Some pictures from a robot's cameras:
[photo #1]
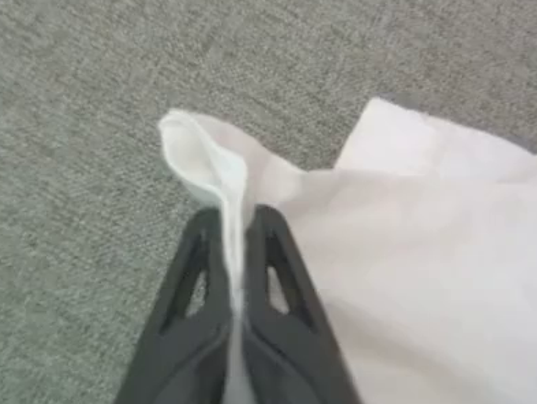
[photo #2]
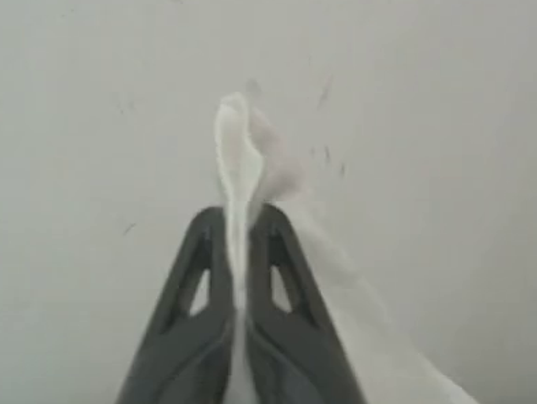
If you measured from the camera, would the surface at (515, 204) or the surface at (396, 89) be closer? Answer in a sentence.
The surface at (515, 204) and the surface at (396, 89) differ in depth, and the closer of them is the surface at (396, 89).
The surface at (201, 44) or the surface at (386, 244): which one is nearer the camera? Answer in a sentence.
Of the surface at (201, 44) and the surface at (386, 244), nearest the camera position is the surface at (201, 44).
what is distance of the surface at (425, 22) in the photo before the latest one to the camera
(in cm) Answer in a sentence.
The z-distance from the camera to the surface at (425, 22) in the photo before the latest one is 15.6 centimetres.
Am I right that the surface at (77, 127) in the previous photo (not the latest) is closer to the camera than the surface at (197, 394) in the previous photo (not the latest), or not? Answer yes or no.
No
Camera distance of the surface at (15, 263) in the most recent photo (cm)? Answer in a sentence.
From where the picture was taken, the surface at (15, 263) in the most recent photo is about 53.2 centimetres away.
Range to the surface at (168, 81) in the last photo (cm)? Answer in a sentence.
The depth of the surface at (168, 81) in the last photo is 50.5 centimetres.
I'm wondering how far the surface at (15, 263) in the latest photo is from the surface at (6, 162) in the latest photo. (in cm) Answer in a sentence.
Measured point to point, the surface at (6, 162) in the latest photo and the surface at (15, 263) in the latest photo are 8.6 centimetres apart.
